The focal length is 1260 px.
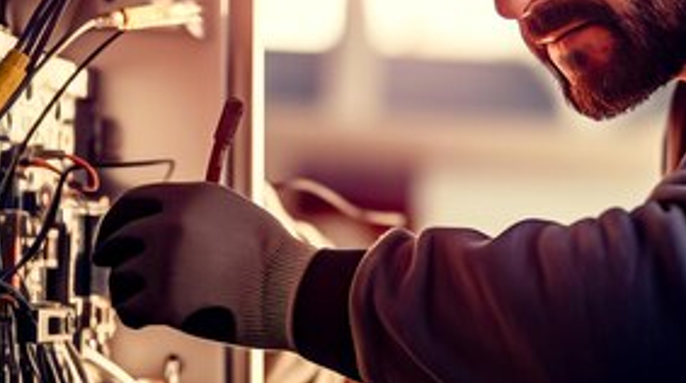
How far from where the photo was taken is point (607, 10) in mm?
1188

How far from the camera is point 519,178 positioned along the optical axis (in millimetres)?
3880

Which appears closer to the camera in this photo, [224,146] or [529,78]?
[224,146]

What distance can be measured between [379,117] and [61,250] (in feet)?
8.53

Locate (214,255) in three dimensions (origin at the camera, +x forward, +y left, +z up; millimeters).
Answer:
(865, 86, -43)

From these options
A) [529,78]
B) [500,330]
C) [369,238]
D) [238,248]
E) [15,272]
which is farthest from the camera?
[529,78]

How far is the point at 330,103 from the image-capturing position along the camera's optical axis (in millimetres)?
3760

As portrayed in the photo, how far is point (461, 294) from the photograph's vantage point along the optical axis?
74 cm

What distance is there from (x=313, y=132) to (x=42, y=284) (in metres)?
2.62

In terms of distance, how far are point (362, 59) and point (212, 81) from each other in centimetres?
238

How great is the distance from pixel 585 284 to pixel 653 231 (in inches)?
2.0

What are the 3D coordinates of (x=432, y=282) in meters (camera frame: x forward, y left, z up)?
(0.76, -0.05, -0.05)

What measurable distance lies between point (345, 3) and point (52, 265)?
262 cm

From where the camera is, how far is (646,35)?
3.97 ft

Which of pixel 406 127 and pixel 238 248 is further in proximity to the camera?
pixel 406 127

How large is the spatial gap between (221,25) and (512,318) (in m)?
0.75

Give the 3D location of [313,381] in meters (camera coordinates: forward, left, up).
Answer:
(1.64, 0.04, -0.24)

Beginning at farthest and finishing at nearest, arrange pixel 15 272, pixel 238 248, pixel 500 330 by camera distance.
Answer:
pixel 15 272, pixel 238 248, pixel 500 330

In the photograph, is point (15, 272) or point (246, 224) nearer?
point (246, 224)

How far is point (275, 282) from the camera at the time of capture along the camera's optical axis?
855 millimetres

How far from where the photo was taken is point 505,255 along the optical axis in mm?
731

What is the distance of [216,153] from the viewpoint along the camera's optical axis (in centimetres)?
113

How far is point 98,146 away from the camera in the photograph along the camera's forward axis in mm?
1372
